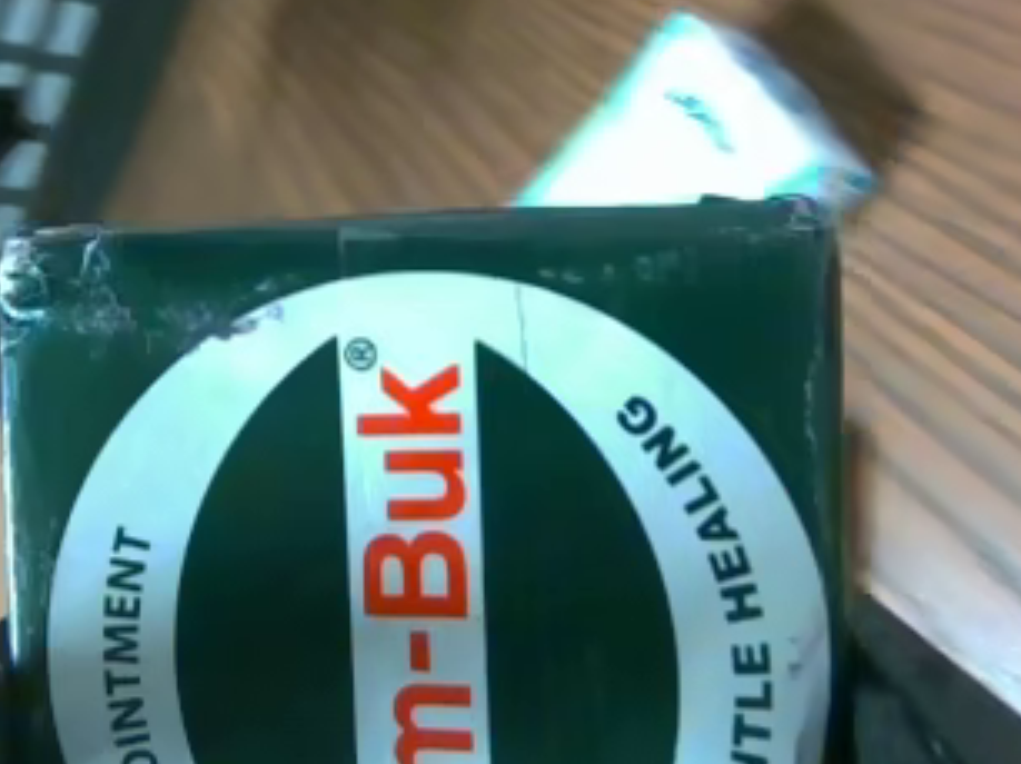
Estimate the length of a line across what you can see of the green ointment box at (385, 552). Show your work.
True span ≈ 5.7 cm
Endpoints: (10, 562), (838, 540)
Span in the image = sqrt((838 - 10)^2 + (562 - 540)^2) = 828 px
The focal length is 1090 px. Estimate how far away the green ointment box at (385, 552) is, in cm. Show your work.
Distance from the camera = focal length * true span / span in the image = 1090 * 5.7 / 828 = 7.5 cm
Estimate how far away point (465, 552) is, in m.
0.074
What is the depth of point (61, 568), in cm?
7.6
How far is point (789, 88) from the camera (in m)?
0.230
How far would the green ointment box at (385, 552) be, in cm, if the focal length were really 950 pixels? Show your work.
Distance from the camera = focal length * true span / span in the image = 950 * 5.7 / 828 = 6.5 cm
